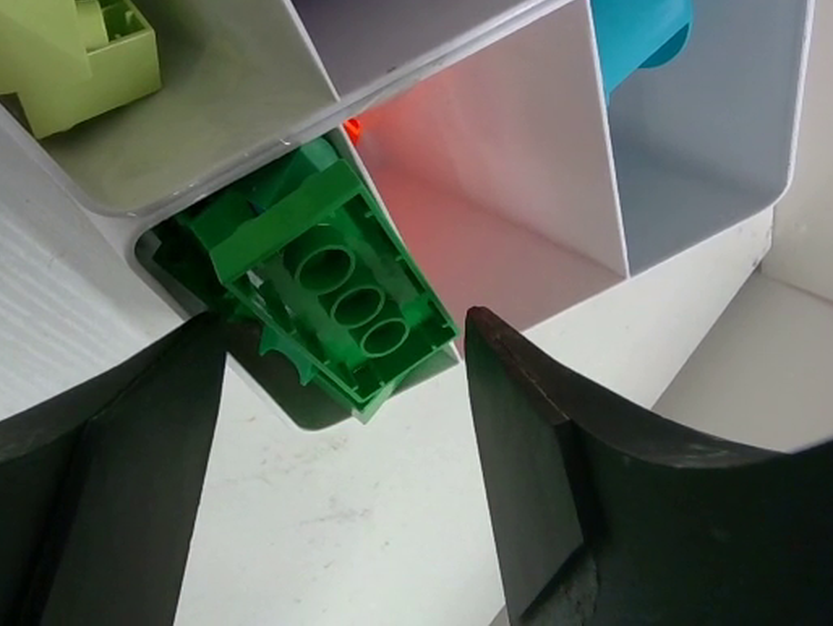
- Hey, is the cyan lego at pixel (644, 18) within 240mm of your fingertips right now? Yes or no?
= Yes.
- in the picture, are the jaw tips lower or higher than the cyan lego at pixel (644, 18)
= Lower.
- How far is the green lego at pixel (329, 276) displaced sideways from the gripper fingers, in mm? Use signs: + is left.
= +2
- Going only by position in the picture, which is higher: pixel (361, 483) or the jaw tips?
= The jaw tips.
